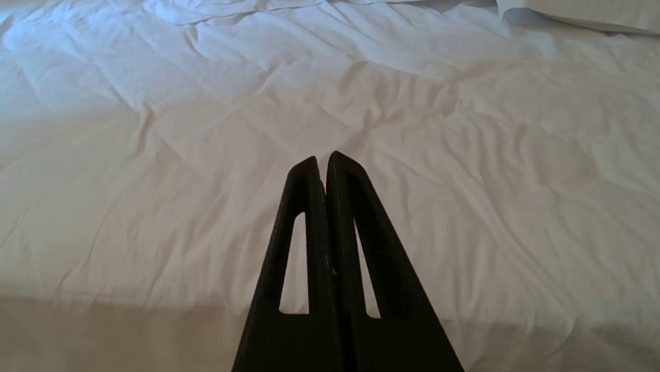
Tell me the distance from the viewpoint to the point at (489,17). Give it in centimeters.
About 94.0 centimeters.

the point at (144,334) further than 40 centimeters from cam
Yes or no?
Yes.

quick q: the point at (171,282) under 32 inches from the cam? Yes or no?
Yes.

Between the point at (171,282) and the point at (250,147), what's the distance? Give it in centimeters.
About 21.4 centimeters.

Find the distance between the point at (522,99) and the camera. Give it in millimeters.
About 736 millimeters.

